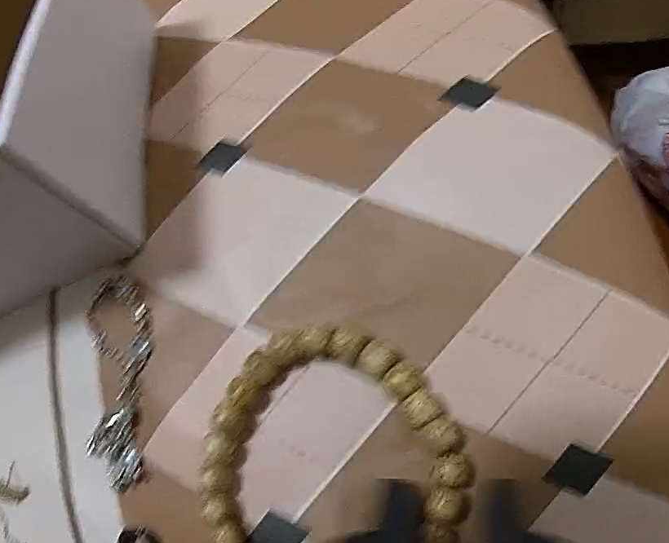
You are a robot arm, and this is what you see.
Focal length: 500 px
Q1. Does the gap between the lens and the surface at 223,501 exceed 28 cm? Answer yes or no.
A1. No.

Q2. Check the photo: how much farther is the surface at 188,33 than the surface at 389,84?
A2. ~3.6 cm.

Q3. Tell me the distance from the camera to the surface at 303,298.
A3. ~14.4 cm.

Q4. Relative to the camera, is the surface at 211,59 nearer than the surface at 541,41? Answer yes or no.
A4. No.

